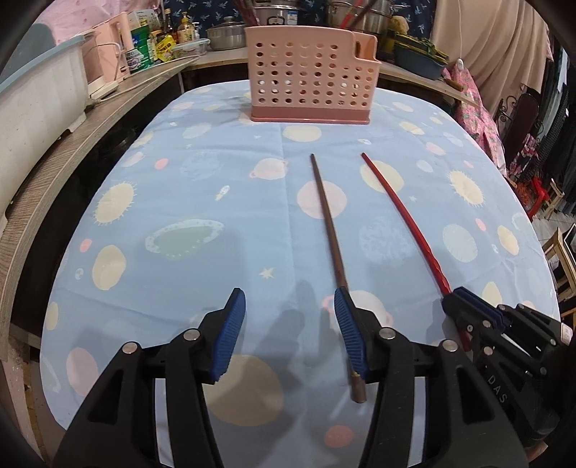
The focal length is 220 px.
Measured from the camera, the farther of the spot at pixel (x=328, y=270) and the spot at pixel (x=198, y=154) is the spot at pixel (x=198, y=154).
The camera depth at the spot at pixel (x=205, y=231) is 18.1 centimetres.
The picture puts the spot at pixel (x=453, y=263) at a depth of 16.4 centimetres.
The spot at pixel (x=313, y=51) appears at a camera distance of 20.7 centimetres.
The distance between the lens and the spot at pixel (x=138, y=75) is 41.1 centimetres.
The straight-line distance between the spot at pixel (x=313, y=51) and the spot at pixel (x=205, y=231) is 25.0 centimetres.
The straight-line distance between the spot at pixel (x=453, y=263) and the spot at pixel (x=198, y=154) is 30.6 centimetres.
